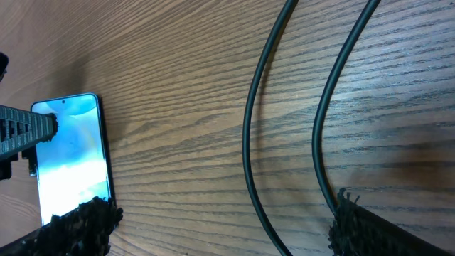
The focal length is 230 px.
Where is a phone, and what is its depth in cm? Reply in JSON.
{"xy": [73, 170], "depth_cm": 25.5}
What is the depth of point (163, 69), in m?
0.208
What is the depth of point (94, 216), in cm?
8.0
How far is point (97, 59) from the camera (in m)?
0.270
